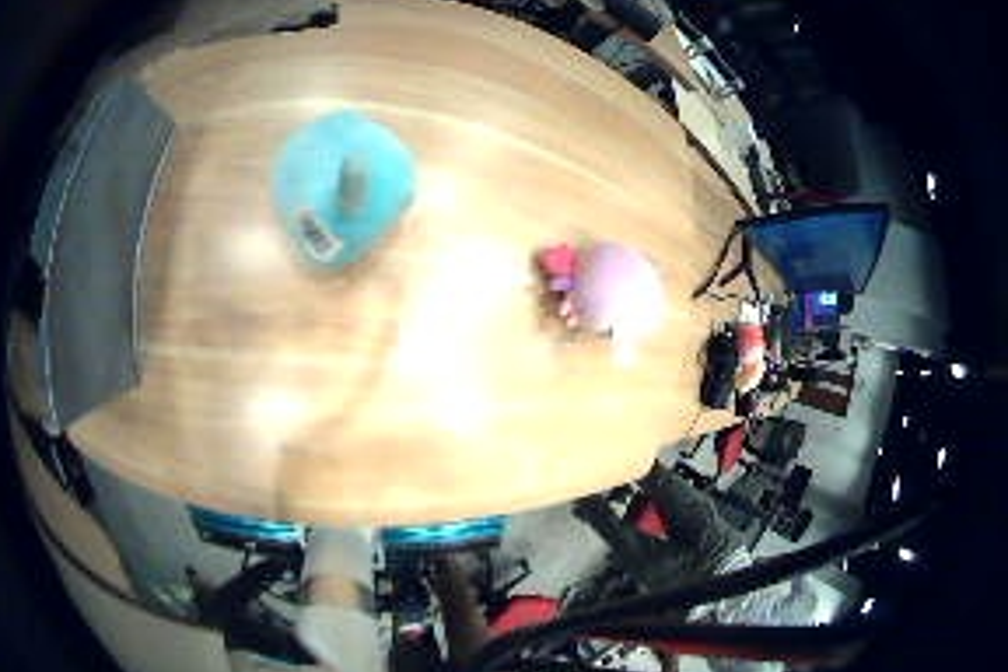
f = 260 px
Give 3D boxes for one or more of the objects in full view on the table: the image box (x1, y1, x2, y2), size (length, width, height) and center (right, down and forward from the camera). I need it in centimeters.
light blue plate: [273, 108, 416, 266], [10.6, 10.1, 12.4], [-11.5, -11.3, 15.6] cm
pink plush toy: [539, 245, 578, 294], [5.1, 3.5, 3.9], [5.6, -7.3, 28.6] cm

